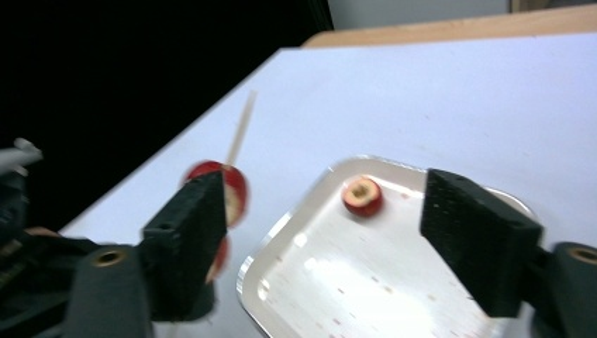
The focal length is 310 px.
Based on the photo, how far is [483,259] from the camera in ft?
0.246

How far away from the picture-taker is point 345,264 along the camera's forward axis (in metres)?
0.211

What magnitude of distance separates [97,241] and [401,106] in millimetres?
392

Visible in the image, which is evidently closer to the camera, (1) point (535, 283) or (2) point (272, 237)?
(1) point (535, 283)

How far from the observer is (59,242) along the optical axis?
0.545ft

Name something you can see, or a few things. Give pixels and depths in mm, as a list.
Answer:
- thin wooden skewer [240, 130]: 428 mm

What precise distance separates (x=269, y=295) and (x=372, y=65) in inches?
12.22

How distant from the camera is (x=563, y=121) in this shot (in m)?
0.220

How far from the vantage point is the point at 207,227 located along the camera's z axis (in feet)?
0.274

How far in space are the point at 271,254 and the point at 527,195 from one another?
0.590 feet

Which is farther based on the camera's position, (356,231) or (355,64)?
(355,64)

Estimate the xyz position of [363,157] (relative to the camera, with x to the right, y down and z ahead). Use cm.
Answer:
(5.5, -1.0, 25.5)

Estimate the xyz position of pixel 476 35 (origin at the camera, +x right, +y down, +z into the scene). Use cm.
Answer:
(21.4, -15.9, 36.4)

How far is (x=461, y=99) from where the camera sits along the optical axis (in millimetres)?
282

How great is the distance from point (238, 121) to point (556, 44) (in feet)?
1.213

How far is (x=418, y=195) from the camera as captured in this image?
225 mm

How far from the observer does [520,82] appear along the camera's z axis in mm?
265

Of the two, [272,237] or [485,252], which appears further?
[272,237]
